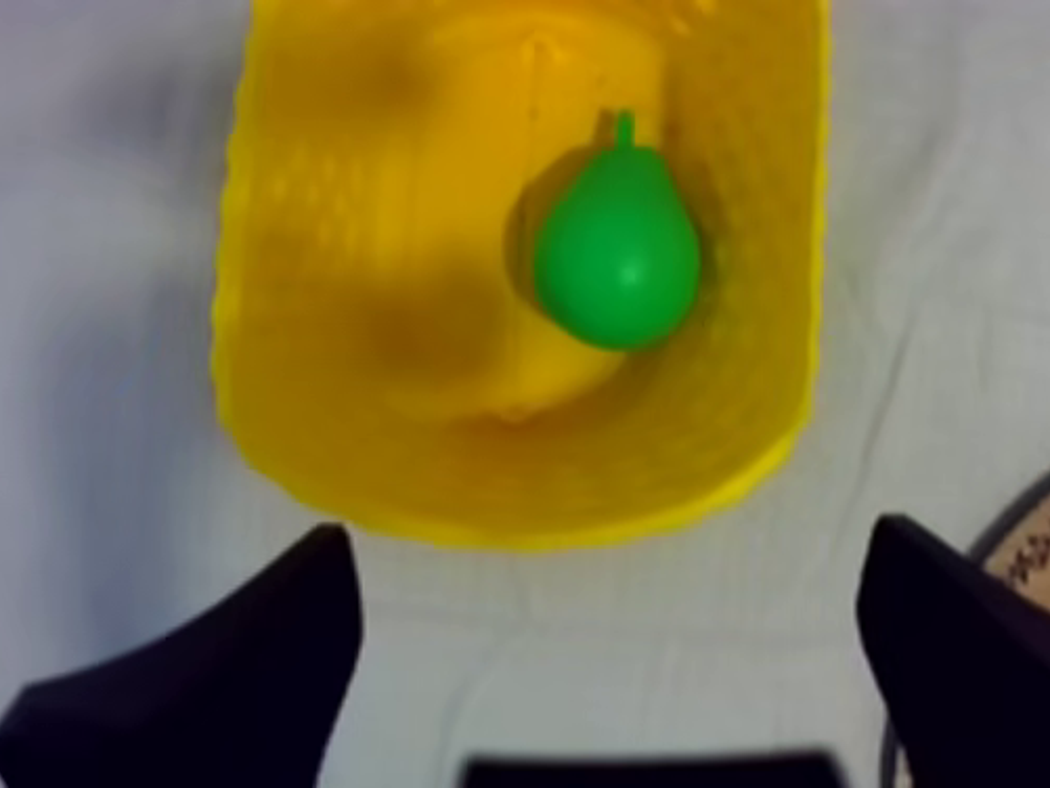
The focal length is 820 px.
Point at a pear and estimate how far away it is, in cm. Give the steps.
Position in the image: (615, 248)
Endpoints: (569, 333), (674, 181)
Apparent span = √((674 − 569)² + (333 − 181)²) = 185 px
Actual span ≈ 7.1 cm
Depth = focal length × actual span ÷ apparent span = 820 × 7.1 ÷ 185 = 31.5 cm
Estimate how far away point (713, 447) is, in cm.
26.9
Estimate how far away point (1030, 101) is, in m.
0.364
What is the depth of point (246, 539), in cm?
35.0
